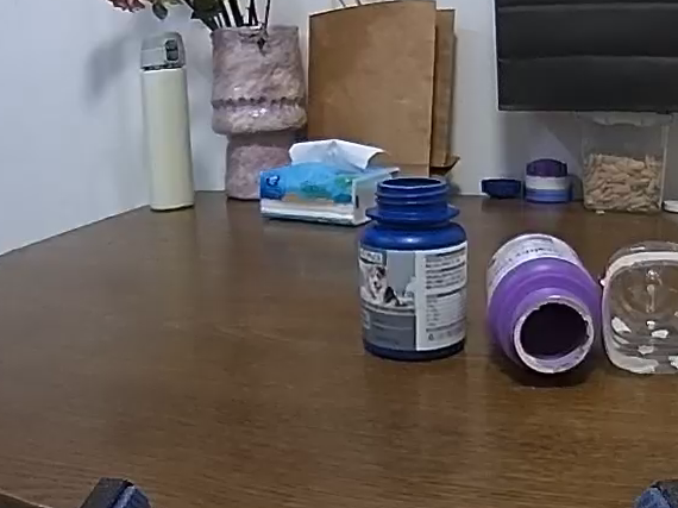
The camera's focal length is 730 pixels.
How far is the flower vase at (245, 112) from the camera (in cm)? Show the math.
Actual size ≈ 12.5 cm
Endpoints: (212, 112), (305, 112)
Size in the image = 305 − 212 = 93 px
Depth = focal length × actual size ÷ size in the image = 730 × 12.5 ÷ 93 = 98.1 cm
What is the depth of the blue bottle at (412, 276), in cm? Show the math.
Actual size ≈ 10.3 cm
Endpoints: (412, 177), (412, 359)
Size in the image = 359 − 177 = 182 px
Depth = focal length × actual size ÷ size in the image = 730 × 10.3 ÷ 182 = 41.3 cm
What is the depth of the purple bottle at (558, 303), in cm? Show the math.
Actual size ≈ 6.0 cm
Endpoints: (487, 303), (600, 303)
Size in the image = 600 − 487 = 113 px
Depth = focal length × actual size ÷ size in the image = 730 × 6.0 ÷ 113 = 38.8 cm
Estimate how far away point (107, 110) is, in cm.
114.2
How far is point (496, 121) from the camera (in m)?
0.954
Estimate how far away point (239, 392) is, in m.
0.382
